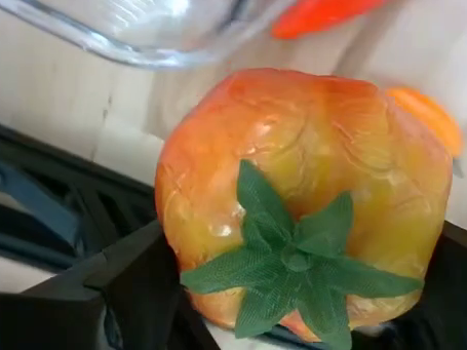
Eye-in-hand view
**Question:** How far off is the orange-yellow tomato at column 306, row 187 from whoever took this picture (cm)?
**Answer:** Close to 7.0 cm.

**Question:** Report the orange-yellow tomato at column 306, row 187's offset above or below the gripper's aim line in the gripper's frame. I need it in cm.
**Answer:** 2.8 cm up relative to the gripper axis.

